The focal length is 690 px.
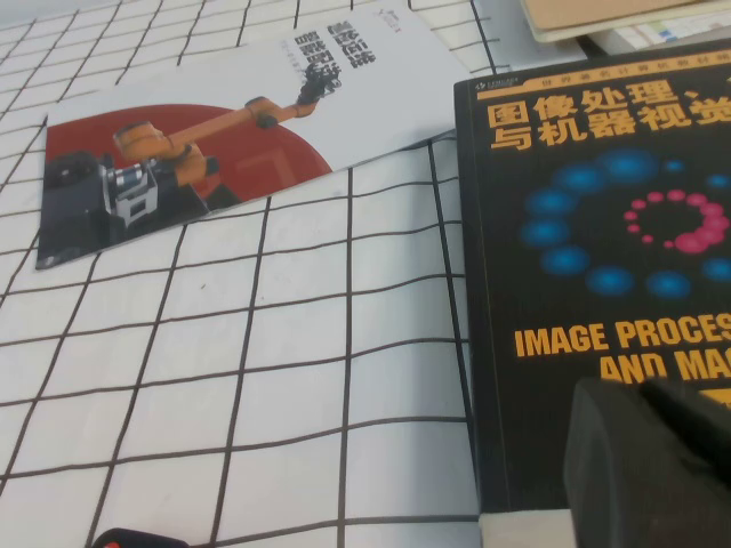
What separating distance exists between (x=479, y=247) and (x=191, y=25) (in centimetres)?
44.1

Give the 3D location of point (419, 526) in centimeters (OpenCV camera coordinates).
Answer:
(2.0, 8.2, 23.3)

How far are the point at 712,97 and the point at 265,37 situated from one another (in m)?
0.358

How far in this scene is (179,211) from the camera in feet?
1.312

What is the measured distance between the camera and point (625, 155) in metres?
0.308

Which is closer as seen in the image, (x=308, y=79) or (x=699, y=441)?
(x=699, y=441)

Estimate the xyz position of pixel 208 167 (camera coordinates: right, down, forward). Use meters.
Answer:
(-0.093, -0.072, 0.429)

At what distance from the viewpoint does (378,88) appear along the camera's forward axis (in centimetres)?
46.1

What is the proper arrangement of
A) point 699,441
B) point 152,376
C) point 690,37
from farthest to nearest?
1. point 690,37
2. point 152,376
3. point 699,441

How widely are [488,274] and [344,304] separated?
7.4 centimetres

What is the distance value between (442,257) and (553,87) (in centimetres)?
11.3

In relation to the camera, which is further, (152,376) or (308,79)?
(308,79)

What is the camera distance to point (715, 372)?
0.718 ft

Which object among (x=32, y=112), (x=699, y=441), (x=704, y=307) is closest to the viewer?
(x=699, y=441)

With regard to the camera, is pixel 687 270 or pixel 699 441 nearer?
pixel 699 441

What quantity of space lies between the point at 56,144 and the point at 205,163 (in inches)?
5.29

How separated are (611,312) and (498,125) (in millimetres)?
137

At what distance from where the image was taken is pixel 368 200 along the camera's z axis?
37.4cm

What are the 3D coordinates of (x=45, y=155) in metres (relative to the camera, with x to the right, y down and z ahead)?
(-0.217, -0.088, 0.484)

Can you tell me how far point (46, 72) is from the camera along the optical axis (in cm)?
60.3

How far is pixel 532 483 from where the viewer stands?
20.6cm

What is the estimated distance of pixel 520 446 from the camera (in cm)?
21.5

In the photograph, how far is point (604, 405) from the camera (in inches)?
3.93
